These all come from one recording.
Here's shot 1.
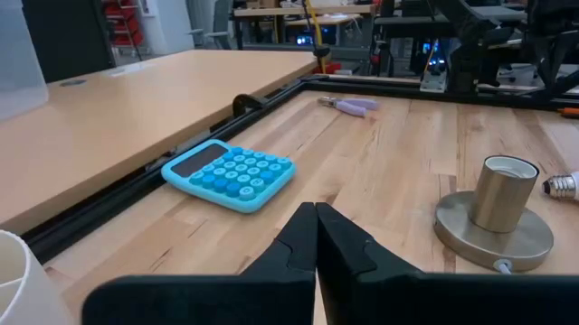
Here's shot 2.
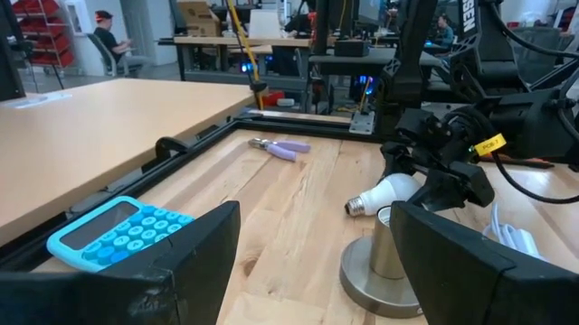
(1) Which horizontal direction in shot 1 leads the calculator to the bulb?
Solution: Right
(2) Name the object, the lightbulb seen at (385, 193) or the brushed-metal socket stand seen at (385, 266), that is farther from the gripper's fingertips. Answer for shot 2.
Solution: The lightbulb
